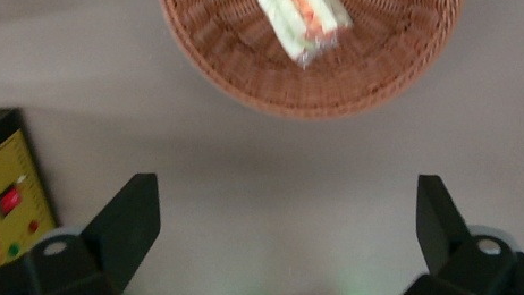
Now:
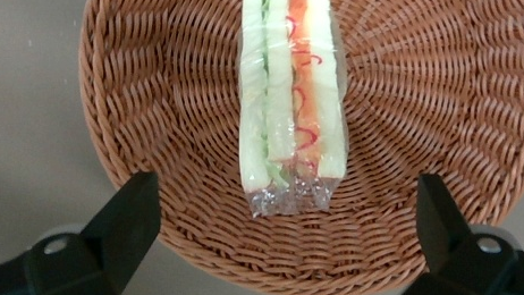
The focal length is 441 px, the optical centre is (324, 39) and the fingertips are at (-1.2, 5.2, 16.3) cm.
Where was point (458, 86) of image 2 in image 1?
out of view
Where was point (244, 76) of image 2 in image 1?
[263, 5]
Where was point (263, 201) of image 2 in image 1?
[304, 58]
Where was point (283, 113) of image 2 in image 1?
[292, 12]
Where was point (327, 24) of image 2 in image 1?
out of view
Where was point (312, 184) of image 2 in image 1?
[323, 38]
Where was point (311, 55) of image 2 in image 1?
out of view
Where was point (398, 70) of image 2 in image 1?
out of view
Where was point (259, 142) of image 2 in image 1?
[287, 33]
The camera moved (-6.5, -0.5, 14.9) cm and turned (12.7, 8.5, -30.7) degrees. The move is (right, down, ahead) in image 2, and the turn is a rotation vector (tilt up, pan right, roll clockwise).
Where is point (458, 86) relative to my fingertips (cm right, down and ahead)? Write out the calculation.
Match in image 1: out of view, so can't triangulate
Estimated depth ≈ 30.8 cm
Right of the camera = (x - centre x) × depth / focal length = (458 - 324) × 30.8 / 441 = 9.4 cm
Down from the camera = (y - centre y) × depth / focal length = (86 - 39) × 30.8 / 441 = 3.3 cm
Offset = (right, down, depth) - fingertips = (9.4, 3.3, 30.8) - (-1.2, 5.2, 16.3) = (10.6, -1.9, 14.5) cm
If I closed now, would that point be between the fingertips? no
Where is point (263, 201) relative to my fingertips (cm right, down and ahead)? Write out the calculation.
Match in image 1: (304, 58)
Lens distortion: small
Without the rotation = (304, 58) rotated by (-12.7, -8.5, 30.7) degrees = (205, 124)
Parallax in y = 124 - 201 = -77 px
Pixels from centre = 124 - 39 = 85 px
Depth = (focal length × move down - pixels from centre × move ahead) / parallax = (441 × (-0.5) - 85 × 14.9) / (-77) = (-220.5 - 1266.5) / (-77) = -1487 / (-77) = 19.3 cm
Right of the camera = (x - centre x) × depth / focal length = (263 - 324) × 19.3 / 441 = -2.7 cm
Down from the camera = (y - centre y) × depth / focal length = (201 - 39) × 19.3 / 441 = 7.1 cm
Offset = (right, down, depth) - fingertips = (-2.7, 7.1, 19.3) - (-1.2, 5.2, 16.3) = (-1.5, 1.9, 3.0) cm
If I closed now, would that point be between the fingertips? no
